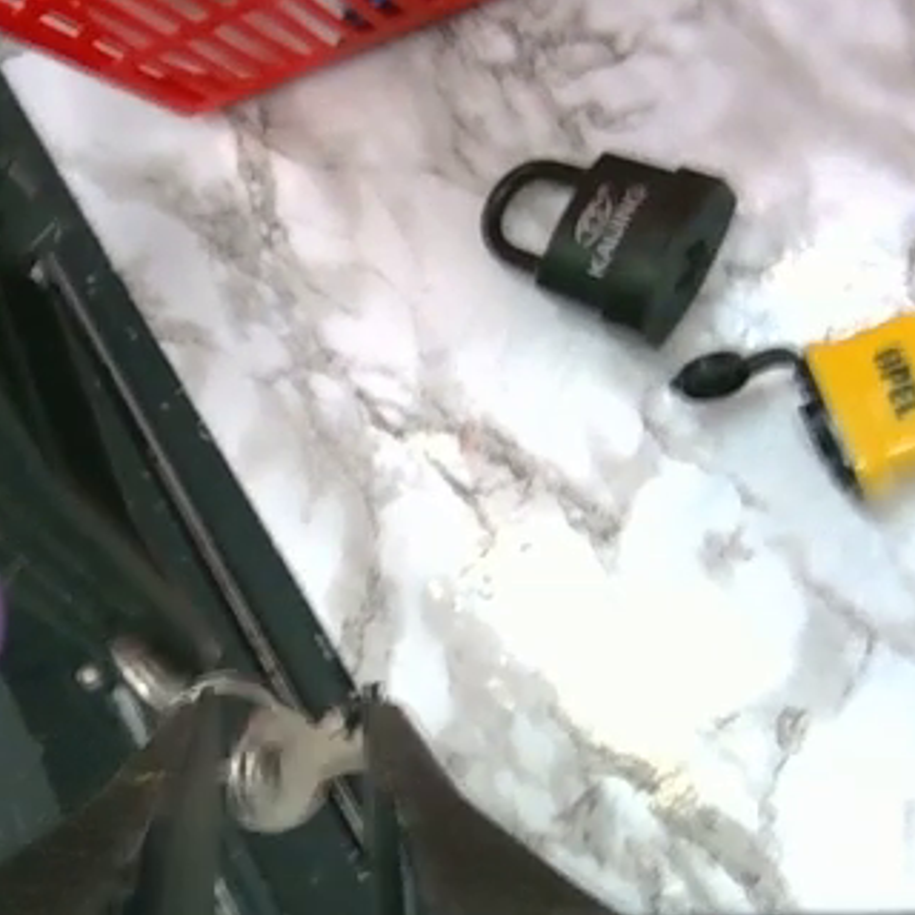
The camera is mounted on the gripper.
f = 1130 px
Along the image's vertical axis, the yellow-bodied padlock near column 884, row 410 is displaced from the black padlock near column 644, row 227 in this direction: down.
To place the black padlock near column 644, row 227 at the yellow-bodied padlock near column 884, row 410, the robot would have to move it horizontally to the right in the image.
